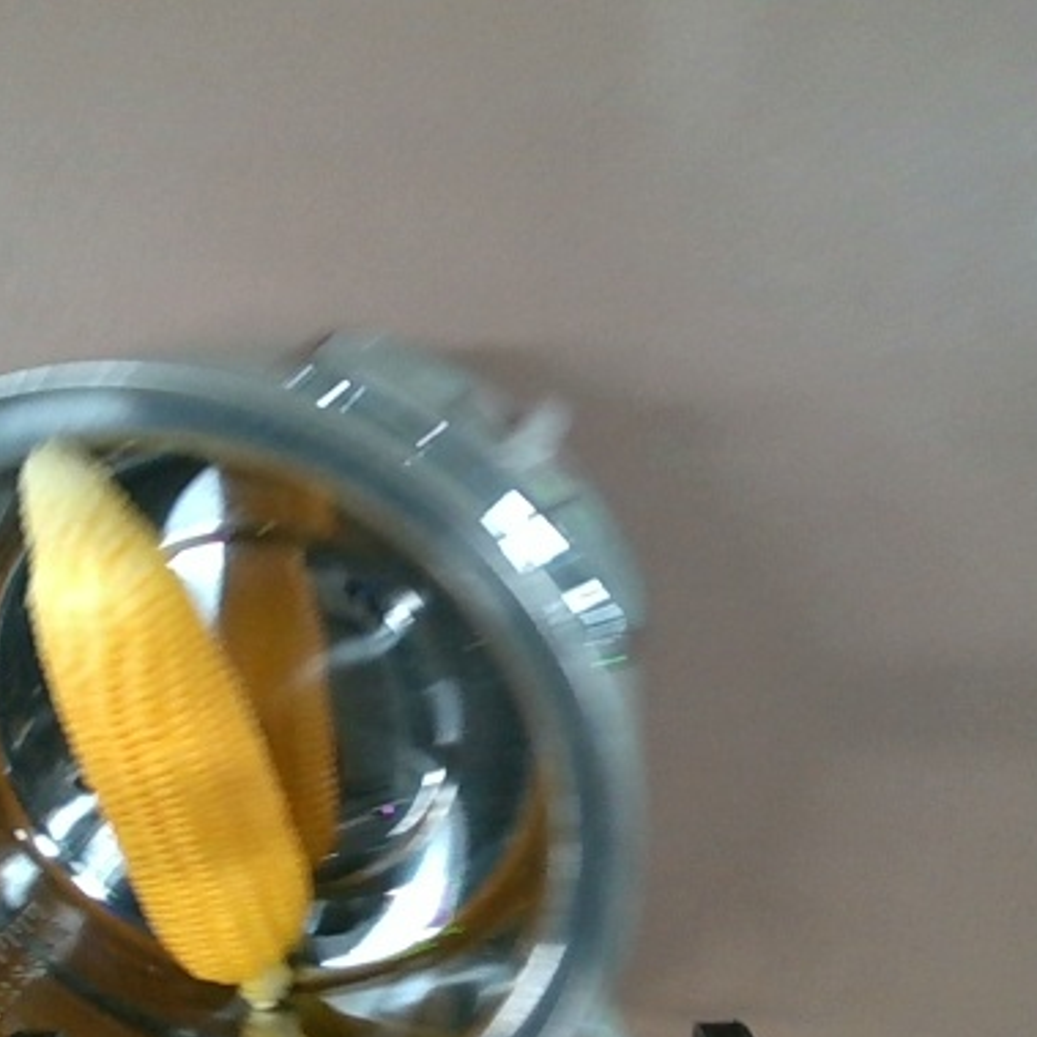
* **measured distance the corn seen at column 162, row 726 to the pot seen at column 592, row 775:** 9.7 cm
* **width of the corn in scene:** 4.0 cm
